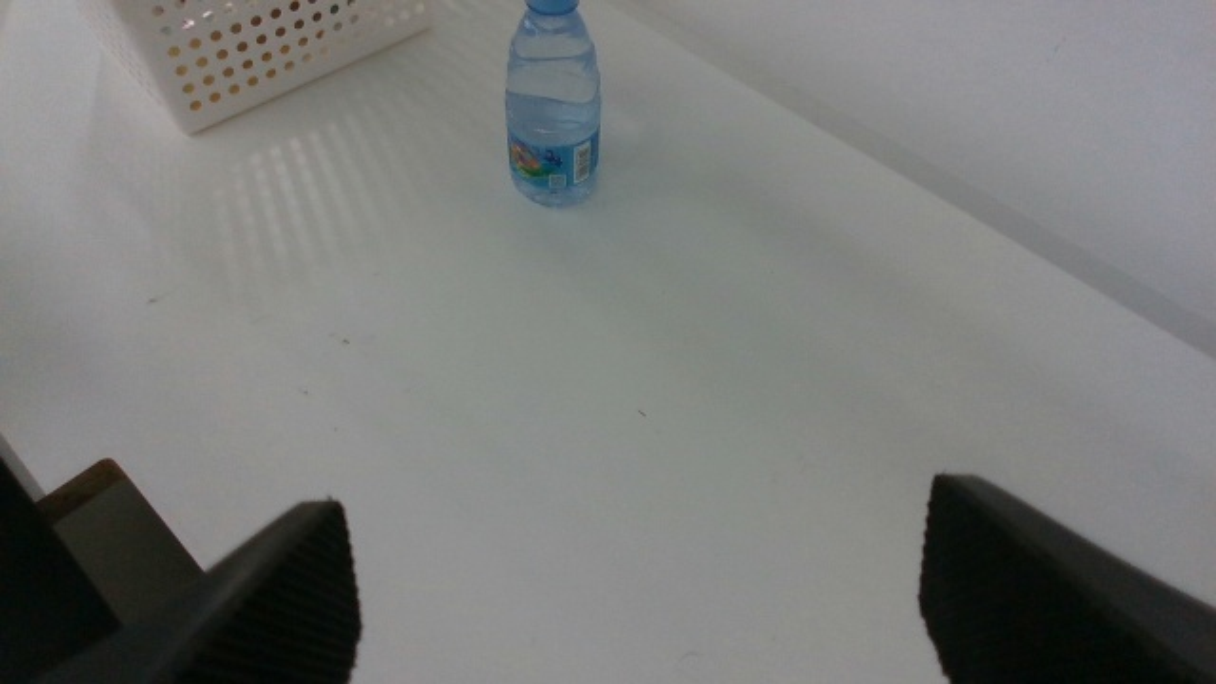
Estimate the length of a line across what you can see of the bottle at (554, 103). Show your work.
Physical size ~ 6.2 cm
Edge pixels: (506, 103), (599, 103)
Size in pixels = 599 - 506 = 93 px
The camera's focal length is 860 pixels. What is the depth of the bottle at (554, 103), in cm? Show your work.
Distance from the camera = focal length * physical size / size in pixels = 860 * 6.2 / 93 = 57.3 cm
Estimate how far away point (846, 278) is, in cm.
59.8
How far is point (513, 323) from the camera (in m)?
0.553
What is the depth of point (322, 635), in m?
0.112
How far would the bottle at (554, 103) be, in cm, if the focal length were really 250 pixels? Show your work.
Distance from the camera = focal length * physical size / size in pixels = 250 * 6.2 / 93 = 16.7 cm
